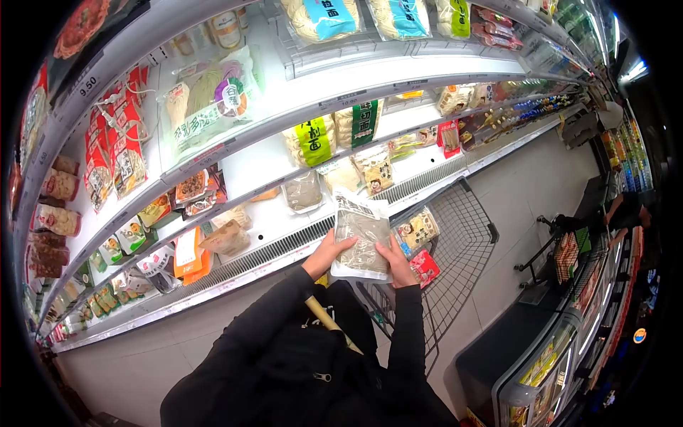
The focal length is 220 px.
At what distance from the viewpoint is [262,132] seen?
35.7 cm

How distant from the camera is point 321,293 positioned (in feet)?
2.778

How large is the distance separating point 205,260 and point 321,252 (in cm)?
62.2

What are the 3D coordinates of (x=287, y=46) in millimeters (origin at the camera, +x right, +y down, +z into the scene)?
(-109, -326, 326)

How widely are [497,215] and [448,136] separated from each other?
789mm

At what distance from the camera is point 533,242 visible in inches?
64.04

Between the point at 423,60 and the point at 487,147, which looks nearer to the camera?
the point at 423,60

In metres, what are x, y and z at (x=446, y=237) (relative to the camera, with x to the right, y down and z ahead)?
(0.554, 0.132, 1.070)

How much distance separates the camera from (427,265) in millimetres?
1029

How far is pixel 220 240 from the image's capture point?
776 millimetres

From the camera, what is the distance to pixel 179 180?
1.087ft

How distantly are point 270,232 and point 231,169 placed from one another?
41.9cm

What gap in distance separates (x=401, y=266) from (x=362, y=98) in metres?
0.365

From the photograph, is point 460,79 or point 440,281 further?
point 440,281

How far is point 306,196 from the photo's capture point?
950mm

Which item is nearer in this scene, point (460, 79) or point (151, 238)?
point (460, 79)

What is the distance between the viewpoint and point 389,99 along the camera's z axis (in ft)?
2.138

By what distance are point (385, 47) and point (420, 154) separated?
825 millimetres

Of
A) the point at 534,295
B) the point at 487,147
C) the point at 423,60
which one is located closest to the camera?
the point at 423,60

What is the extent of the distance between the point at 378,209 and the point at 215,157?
0.429m

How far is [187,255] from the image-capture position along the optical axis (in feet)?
2.444

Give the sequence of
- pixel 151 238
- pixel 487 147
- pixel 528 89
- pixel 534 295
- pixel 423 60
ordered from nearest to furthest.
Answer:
pixel 423 60 → pixel 151 238 → pixel 528 89 → pixel 487 147 → pixel 534 295

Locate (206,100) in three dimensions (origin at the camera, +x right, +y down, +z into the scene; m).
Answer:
(-0.244, -0.200, 0.296)
